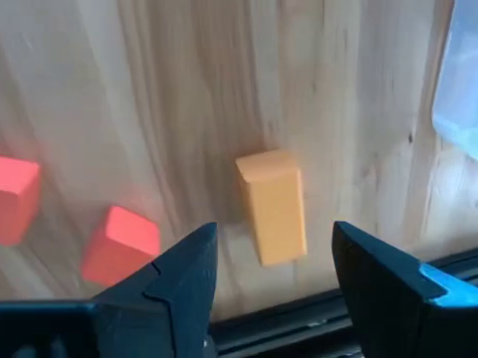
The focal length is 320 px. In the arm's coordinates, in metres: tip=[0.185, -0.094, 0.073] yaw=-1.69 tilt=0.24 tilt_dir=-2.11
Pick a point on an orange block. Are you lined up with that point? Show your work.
Orange block: at (271, 207)
Going straight down, the gripper lands at: (233, 145)
Error right in the image ≈ 0.015 m
Error up in the image ≈ -0.023 m
Image right, in the arm's axes = (cos(yaw), sin(yaw)) = (cos(-1.69), sin(-1.69)) = (-0.119, -0.993)
Image up, in the arm's axes = (-sin(yaw), cos(yaw)) = (0.993, -0.119)
Move = error right · image right + error up · image up = 0.015 · (-0.119, -0.993) + (-0.023) · (0.993, -0.119) = (-0.025, -0.012) m
New position = tip + move = (0.185, -0.094) + (-0.025, -0.012) = (0.160, -0.106) m
Distance to move = √((-0.025)² + (-0.012)²) = 0.028 m
Lined up (within 0.02 m)? 0.028 ≥ 0.02, so no
